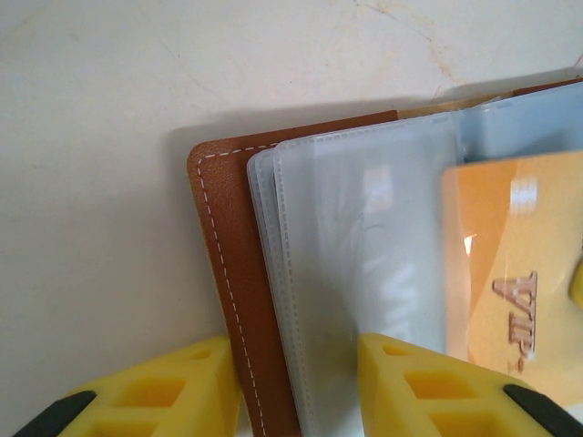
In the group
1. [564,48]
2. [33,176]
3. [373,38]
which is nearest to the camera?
[33,176]

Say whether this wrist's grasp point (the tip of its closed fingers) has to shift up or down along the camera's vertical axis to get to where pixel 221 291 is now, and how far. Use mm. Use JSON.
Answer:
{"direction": "up", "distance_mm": 18}

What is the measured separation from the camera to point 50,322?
7.9 centimetres

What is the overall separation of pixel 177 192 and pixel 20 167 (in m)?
0.032

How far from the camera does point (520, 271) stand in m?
0.106

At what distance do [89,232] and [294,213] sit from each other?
0.046 meters

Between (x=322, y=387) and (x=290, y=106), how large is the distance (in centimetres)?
7.3

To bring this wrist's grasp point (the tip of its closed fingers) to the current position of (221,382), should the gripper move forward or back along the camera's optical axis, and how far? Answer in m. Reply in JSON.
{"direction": "back", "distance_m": 0.020}

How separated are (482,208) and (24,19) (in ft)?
0.382

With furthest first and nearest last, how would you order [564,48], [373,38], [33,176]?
[564,48], [373,38], [33,176]

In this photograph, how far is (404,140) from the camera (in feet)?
0.288

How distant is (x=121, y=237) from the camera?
82 millimetres

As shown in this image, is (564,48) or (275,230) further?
(564,48)

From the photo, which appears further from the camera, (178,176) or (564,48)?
(564,48)

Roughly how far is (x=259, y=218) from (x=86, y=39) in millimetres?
53

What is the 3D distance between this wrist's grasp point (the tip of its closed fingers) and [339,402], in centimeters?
1.8

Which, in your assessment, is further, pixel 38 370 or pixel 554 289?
pixel 554 289

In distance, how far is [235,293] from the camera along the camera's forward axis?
83mm

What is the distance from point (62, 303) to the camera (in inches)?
3.13

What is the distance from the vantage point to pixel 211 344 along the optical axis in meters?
0.083

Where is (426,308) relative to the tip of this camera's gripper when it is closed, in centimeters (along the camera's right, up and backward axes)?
(3.6, 1.0, -0.5)

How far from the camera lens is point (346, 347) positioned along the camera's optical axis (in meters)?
0.092

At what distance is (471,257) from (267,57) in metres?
0.077

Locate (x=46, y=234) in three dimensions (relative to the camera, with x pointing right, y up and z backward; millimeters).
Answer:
(-53, -4, -77)

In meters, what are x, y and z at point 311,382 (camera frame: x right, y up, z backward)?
(0.005, -0.042, -0.091)

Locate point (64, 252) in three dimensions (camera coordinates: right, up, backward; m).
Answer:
(-0.050, -0.008, -0.079)

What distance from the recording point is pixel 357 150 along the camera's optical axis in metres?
0.083
